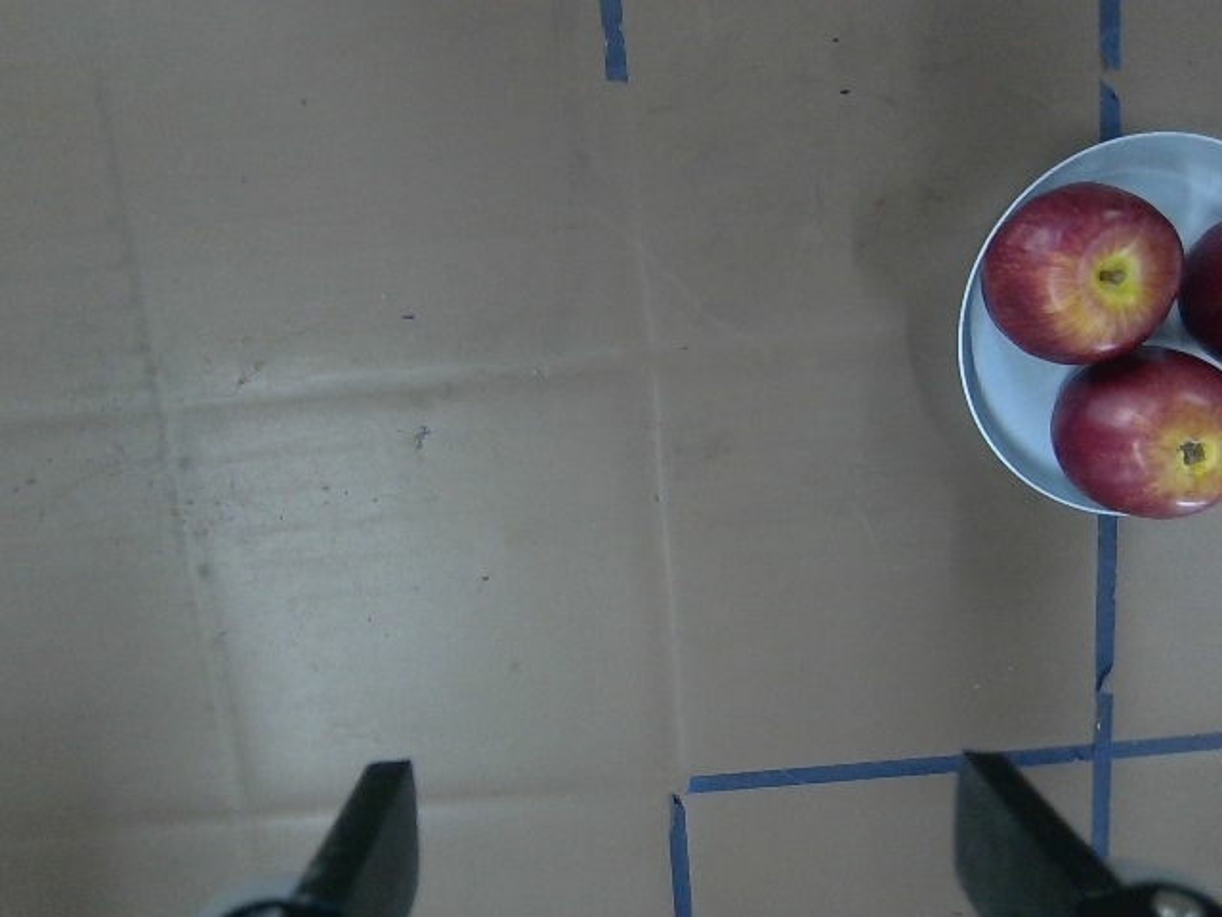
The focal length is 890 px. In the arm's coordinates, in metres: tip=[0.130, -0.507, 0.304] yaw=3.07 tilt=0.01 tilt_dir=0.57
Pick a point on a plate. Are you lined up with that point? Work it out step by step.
Plate: pixel (1012, 386)
Going straight down, the gripper lands at: (644, 501)
Error right in the picture ≈ 0.185 m
Error up in the picture ≈ 0.056 m
Picture right, in the arm's axes = (cos(yaw), sin(yaw)) = (cos(3.07), sin(3.07)) = (-0.997, 0.072)
Picture up, in the arm's axes = (-sin(yaw), cos(yaw)) = (-0.072, -0.997)
Move = error right * picture right + error up * picture up = 0.185 * (-0.997, 0.072) + 0.056 * (-0.072, -0.997) = (-0.188, -0.043) m
Target = tip + move = (0.130, -0.507) + (-0.188, -0.043) = (-0.058, -0.550) m
Length of the move = sqrt((-0.188)^2 + (-0.043)^2) = 0.193 m
Lined up (within 0.02 m)? 0.193 >= 0.02, so no
